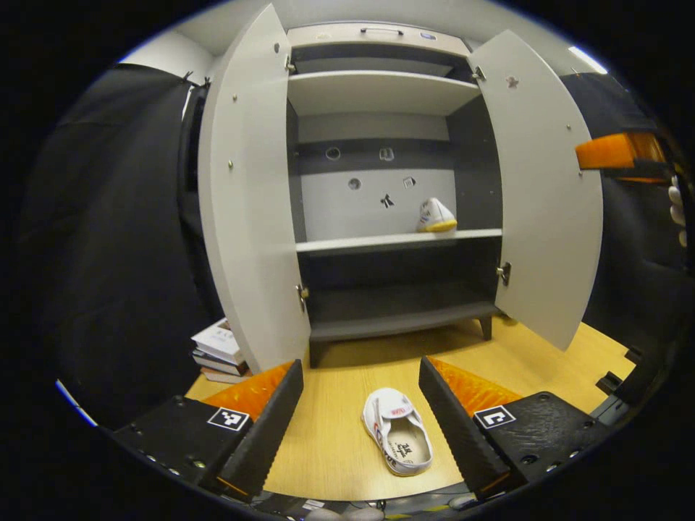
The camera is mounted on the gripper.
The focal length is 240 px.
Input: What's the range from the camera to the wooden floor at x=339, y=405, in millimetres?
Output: 382
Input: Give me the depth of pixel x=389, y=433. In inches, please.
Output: 10.8
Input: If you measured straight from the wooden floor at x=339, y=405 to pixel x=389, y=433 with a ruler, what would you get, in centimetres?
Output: 13.8
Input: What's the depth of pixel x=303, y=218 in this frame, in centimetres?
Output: 69.2
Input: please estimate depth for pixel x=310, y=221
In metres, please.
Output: 0.703
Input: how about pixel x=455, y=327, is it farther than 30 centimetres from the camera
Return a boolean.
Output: true
